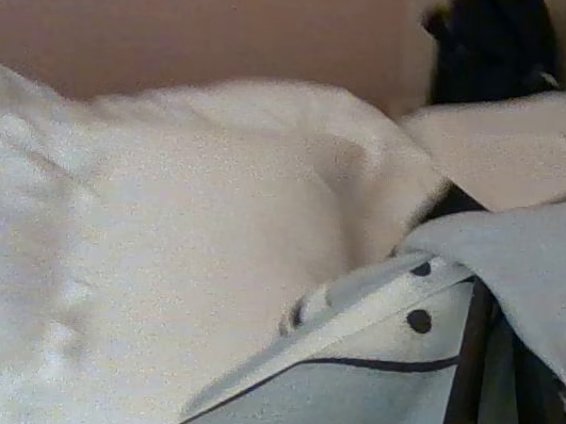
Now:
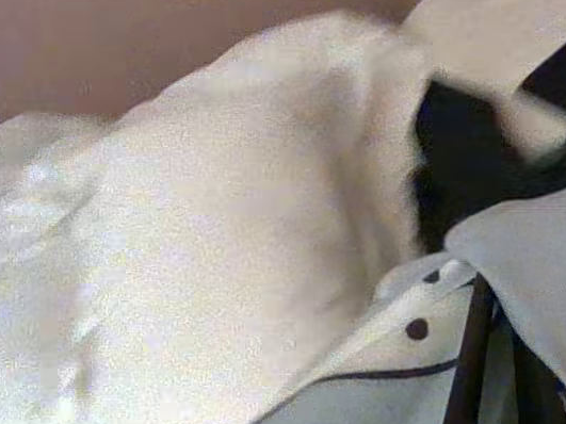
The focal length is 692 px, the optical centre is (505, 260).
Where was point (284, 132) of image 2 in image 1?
[309, 182]
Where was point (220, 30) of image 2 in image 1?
[208, 58]
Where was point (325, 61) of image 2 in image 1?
[327, 129]
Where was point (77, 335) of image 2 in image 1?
[65, 297]
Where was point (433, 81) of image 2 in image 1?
[444, 185]
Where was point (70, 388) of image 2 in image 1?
[52, 347]
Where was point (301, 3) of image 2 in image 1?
[295, 66]
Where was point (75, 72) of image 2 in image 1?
[43, 39]
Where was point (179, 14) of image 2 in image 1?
[176, 30]
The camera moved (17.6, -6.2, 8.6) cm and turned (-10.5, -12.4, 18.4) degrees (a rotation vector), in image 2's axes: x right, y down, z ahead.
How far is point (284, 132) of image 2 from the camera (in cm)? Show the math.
In image 1: (309, 182)
Lens distortion: small
Corrected for the turn = (309, 182) rotated by (10.5, 12.4, -18.4) degrees = (424, 100)
Disparity in x = 424 - 284 = 140 px
Pixels from centre = 424 - 505 = -81 px
Depth = (focal length * move right - pixels from centre * move ahead) / disparity = (692 * 17.6 - (-81) * 8.6) / 140 = (12179.2 - (-696.6)) / 140 = 12875.8 / 140 = 92.0 cm
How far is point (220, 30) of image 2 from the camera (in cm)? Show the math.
In image 1: (208, 58)
Lens distortion: small
Corrected for the turn = (208, 58) rotated by (10.5, 12.4, -18.4) degrees = (293, 17)
Disparity in x = 293 - 220 = 73 px
Pixels from centre = 293 - 505 = -212 px
Depth = (focal length * move right - pixels from centre * move ahead) / disparity = (692 * 17.6 - (-212) * 8.6) / 73 = (12179.2 - (-1823.2)) / 73 = 14002.4 / 73 = 191.8 cm
